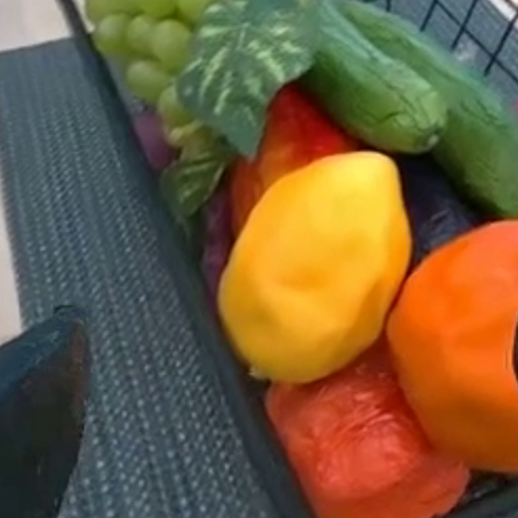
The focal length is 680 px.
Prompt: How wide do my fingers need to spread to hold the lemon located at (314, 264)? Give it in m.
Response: 0.052 m

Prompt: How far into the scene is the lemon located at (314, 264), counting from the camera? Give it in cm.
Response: 20.1 cm

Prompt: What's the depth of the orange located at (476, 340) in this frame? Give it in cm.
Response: 18.1 cm

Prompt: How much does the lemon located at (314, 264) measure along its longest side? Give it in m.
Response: 0.077 m

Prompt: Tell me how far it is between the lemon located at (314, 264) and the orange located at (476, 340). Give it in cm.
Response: 5.0 cm

